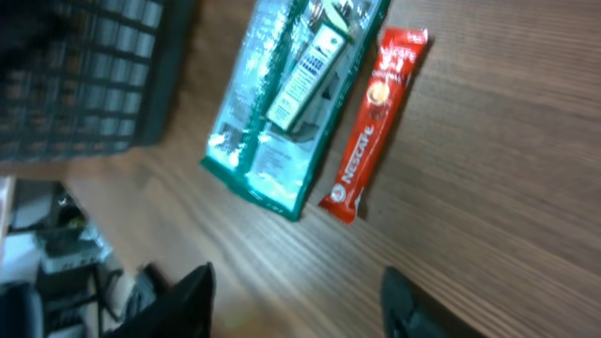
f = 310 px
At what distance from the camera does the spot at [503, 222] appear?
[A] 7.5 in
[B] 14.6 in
A
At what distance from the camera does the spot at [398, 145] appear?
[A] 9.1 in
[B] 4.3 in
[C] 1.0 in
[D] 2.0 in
A
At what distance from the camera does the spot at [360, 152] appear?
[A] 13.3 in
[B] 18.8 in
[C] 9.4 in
C
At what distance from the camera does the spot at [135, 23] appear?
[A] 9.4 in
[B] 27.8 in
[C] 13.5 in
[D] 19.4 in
C
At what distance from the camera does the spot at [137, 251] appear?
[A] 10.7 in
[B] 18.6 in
B
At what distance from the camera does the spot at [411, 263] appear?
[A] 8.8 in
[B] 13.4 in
A
